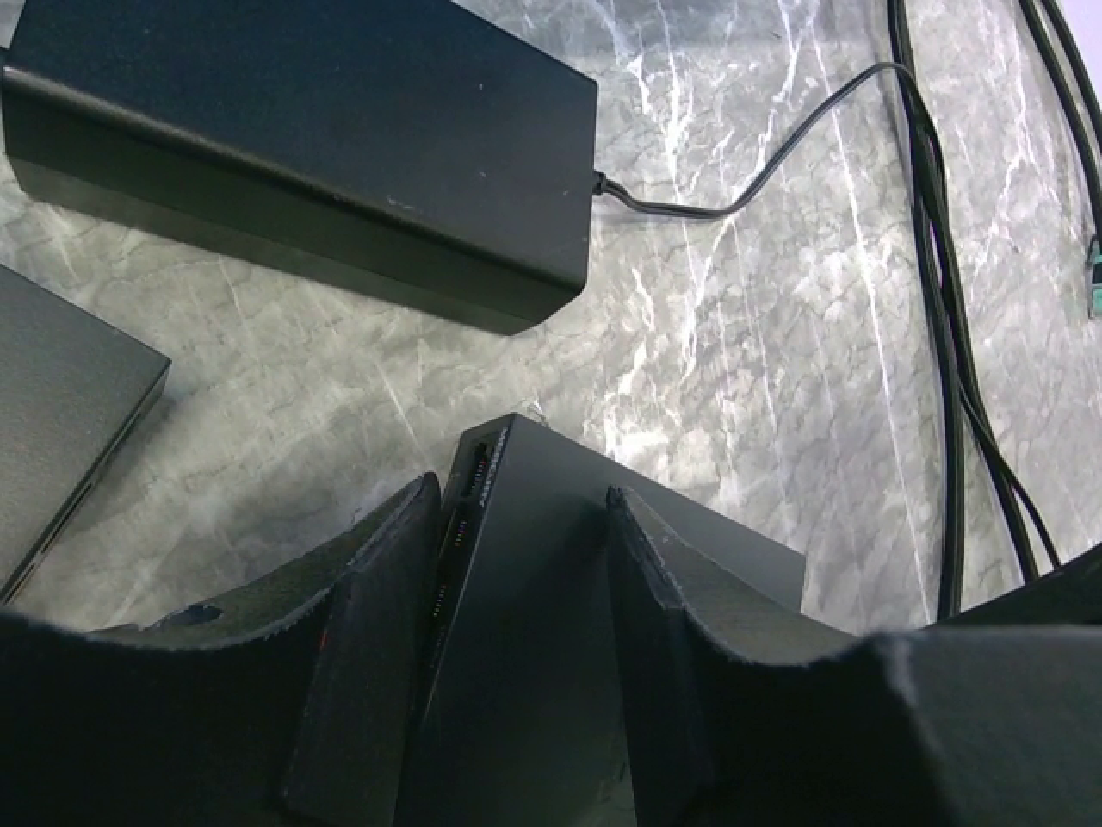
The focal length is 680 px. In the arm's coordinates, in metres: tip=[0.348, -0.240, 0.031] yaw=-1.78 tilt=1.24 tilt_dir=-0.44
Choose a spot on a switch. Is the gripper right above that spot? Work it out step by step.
Switch: at (534, 586)
Where the gripper would land: (521, 497)
Error right in the picture ≈ 0.000 m
Error up in the picture ≈ -0.019 m
Picture right, in the arm's axes = (cos(yaw), sin(yaw)) = (cos(-1.78), sin(-1.78)) = (-0.208, -0.978)
Picture up, in the arm's axes = (-sin(yaw), cos(yaw)) = (0.978, -0.208)
Move = error right · picture right + error up · picture up = 0.000 · (-0.208, -0.978) + (-0.019) · (0.978, -0.208) = (-0.019, 0.004) m
Goal = tip + move = (0.348, -0.240) + (-0.019, 0.004) = (0.329, -0.236) m
Distance to move = √((-0.019)² + 0.004²) = 0.019 m
Lined up (within 0.02 m)? 0.019 < 0.02, so yes
